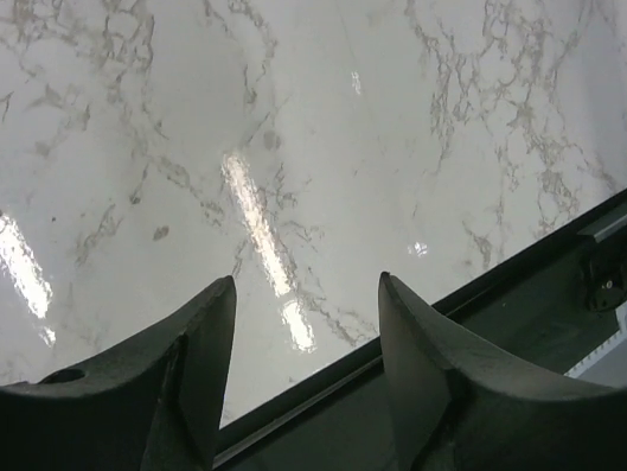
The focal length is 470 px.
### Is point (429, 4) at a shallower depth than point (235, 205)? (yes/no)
No.

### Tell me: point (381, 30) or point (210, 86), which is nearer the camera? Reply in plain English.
Point (210, 86), it seems.

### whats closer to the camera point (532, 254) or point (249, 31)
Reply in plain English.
Point (249, 31) sits closer.

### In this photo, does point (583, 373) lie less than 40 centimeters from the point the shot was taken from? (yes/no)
No.

